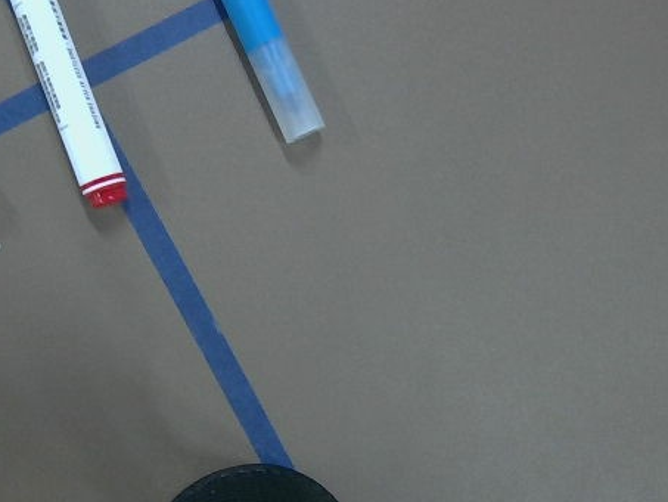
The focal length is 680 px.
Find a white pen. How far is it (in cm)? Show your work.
Position in the image: (37, 11)
Edges: (31, 56), (71, 41)
Apparent span = √((71 − 31)² + (56 − 41)²) = 43 px
True span ≈ 1.4 cm
Distance = focal length × true span ÷ apparent span = 680 × 1.4 ÷ 43 = 22.1 cm
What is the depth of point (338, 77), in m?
0.258
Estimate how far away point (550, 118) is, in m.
0.268
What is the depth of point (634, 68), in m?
0.272
